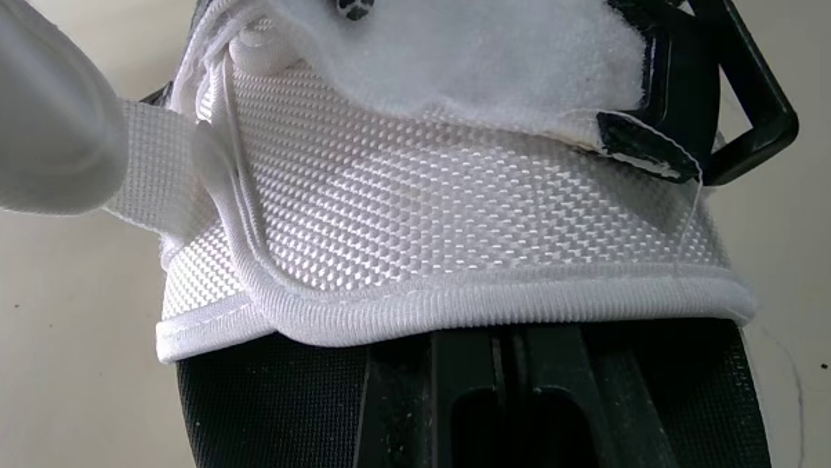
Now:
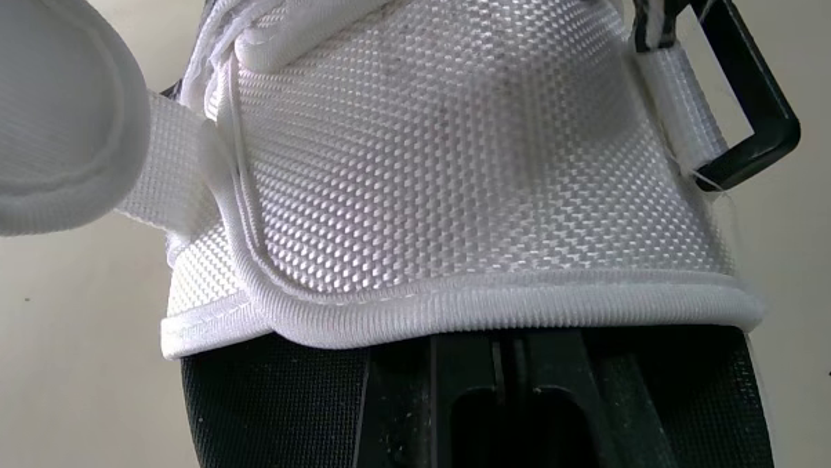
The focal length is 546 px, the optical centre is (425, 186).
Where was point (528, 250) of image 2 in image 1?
[529, 246]
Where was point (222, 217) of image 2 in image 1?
[221, 218]
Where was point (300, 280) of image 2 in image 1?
[302, 279]
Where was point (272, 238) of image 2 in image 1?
[274, 238]
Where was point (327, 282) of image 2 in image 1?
[330, 280]
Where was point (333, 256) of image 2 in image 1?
[335, 254]
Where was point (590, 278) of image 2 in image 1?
[591, 272]
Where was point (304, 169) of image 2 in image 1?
[305, 169]
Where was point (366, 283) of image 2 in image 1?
[368, 281]
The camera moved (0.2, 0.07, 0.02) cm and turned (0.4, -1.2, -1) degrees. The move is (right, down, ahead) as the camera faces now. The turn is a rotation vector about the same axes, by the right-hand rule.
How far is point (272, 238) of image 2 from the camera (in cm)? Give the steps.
In image 1: (274, 238)
Lens distortion: small
Without the rotation = (274, 238) rotated by (-0.4, 1.2, 1) degrees = (285, 239)
Parallax in x = 285 − 272 = 13 px
Pixels from centre = 285 − 425 = -140 px
Depth = (focal length × move right − pixels from centre × move ahead) / parallax = (546 × 0.2 − (-140) × 0.02) / 13 = (109.2 − (-2.8)) / 13 = 112 / 13 = 8.6 cm
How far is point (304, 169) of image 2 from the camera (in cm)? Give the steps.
In image 1: (305, 169)
Lens distortion: small
Without the rotation = (305, 169) rotated by (-0.4, 1.2, 1) degrees = (317, 171)
Parallax in x = 317 − 304 = 13 px
Pixels from centre = 317 − 425 = -108 px
Depth = (focal length × move right − pixels from centre × move ahead) / parallax = (546 × 0.2 − (-108) × 0.02) / 13 = (109.2 − (-2.16)) / 13 = 111.36 / 13 = 8.6 cm
